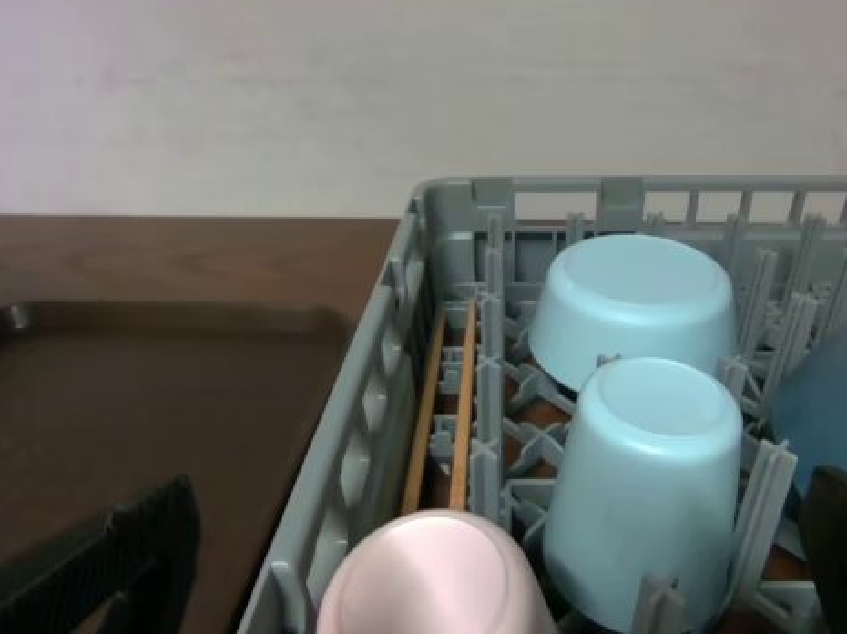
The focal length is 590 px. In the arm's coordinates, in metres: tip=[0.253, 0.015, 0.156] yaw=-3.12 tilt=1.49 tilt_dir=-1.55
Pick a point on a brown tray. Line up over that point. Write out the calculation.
Brown tray: pixel (95, 398)
Going straight down, the gripper lands: below the image
Error right in the image ≈ -0.261 m
Error up in the image ≈ 0.227 m
Image right, in the arm's axes = (cos(yaw), sin(yaw)) = (cos(-3.12), sin(-3.12)) = (-1.000, -0.022)
Image up, in the arm's axes = (-sin(yaw), cos(yaw)) = (0.022, -1.000)
Move = error right × image right + error up × image up = -0.261 × (-1.000, -0.022) + 0.227 × (0.022, -1.000) = (0.266, -0.221) m
New position = tip + move = (0.253, 0.015) + (0.266, -0.221) = (0.519, -0.206) m
Length of the move = √(0.266² + (-0.221)²) = 0.346 m
Lined up already (within 0.02 m)? 0.346 ≥ 0.02, so no
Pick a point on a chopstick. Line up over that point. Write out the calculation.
Chopstick: pixel (416, 463)
Going straight down, the gripper lands: below the image
Error right in the image ≈ -0.049 m
Error up in the image ≈ 0.158 m
Image right, in the arm's axes = (cos(yaw), sin(yaw)) = (cos(-3.12), sin(-3.12)) = (-1.000, -0.022)
Image up, in the arm's axes = (-sin(yaw), cos(yaw)) = (0.022, -1.000)
Move = error right × image right + error up × image up = -0.049 × (-1.000, -0.022) + 0.158 × (0.022, -1.000) = (0.052, -0.157) m
New position = tip + move = (0.253, 0.015) + (0.052, -0.157) = (0.305, -0.142) m
Length of the move = √(0.052² + (-0.157)²) = 0.165 m
Lined up already (within 0.02 m)? 0.165 ≥ 0.02, so no
